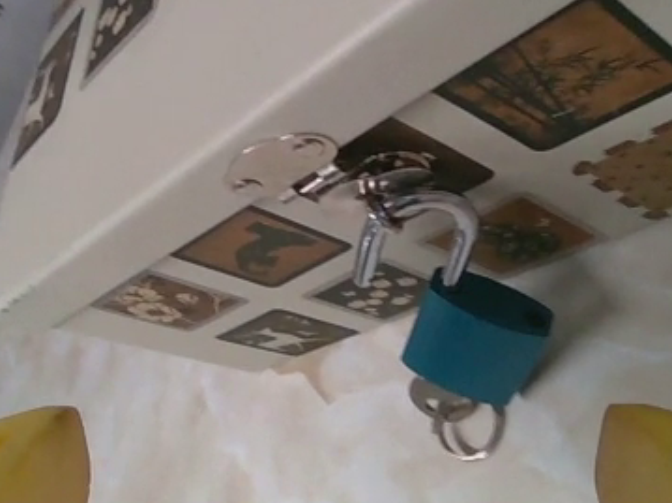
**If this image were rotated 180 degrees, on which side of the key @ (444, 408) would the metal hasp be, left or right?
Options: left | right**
right

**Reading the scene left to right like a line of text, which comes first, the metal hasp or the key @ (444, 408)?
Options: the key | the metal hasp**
the metal hasp

